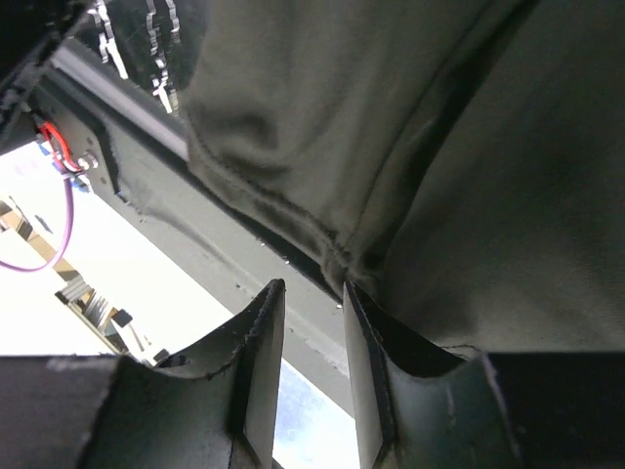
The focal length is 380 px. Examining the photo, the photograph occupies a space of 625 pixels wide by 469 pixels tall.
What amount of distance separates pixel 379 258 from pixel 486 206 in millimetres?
43

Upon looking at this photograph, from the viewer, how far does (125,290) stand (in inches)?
21.85

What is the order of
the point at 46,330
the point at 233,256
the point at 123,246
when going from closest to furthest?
the point at 233,256, the point at 123,246, the point at 46,330

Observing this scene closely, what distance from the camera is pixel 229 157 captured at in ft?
0.50

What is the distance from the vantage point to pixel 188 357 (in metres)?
0.08

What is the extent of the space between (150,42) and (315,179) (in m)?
0.10

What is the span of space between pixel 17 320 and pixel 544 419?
2713mm

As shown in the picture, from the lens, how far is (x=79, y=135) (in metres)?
0.27

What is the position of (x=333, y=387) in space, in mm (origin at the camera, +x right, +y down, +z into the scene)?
(12, 106, 273)

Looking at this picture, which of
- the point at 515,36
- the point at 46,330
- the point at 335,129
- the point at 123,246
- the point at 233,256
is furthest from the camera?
the point at 46,330

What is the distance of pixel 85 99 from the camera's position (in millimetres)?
248

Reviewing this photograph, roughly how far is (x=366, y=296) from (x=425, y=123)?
5.5 cm

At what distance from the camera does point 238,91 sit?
0.466 ft

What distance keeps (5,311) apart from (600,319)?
2.73m

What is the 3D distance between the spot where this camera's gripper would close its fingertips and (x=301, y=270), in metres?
0.06

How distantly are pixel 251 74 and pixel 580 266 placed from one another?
0.394ft

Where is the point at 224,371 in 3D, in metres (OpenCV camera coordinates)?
(-0.015, 0.022, 0.062)

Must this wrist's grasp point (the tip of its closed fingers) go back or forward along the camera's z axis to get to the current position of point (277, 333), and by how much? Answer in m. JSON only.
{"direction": "back", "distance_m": 0.031}

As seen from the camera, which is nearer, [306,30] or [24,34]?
[24,34]

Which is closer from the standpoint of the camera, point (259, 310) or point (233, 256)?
point (259, 310)

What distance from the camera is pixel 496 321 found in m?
0.14

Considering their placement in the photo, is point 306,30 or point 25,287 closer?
point 306,30

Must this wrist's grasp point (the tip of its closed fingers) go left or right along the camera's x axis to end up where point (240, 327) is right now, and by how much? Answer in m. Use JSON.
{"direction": "left", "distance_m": 0.017}

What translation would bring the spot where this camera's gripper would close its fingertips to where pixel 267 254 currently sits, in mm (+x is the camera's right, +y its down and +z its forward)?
(-26, -10, 70)

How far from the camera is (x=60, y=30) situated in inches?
3.42

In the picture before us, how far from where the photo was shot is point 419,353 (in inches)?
3.06

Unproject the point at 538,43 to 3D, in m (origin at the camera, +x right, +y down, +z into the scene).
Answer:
(0.044, -0.038, 0.074)
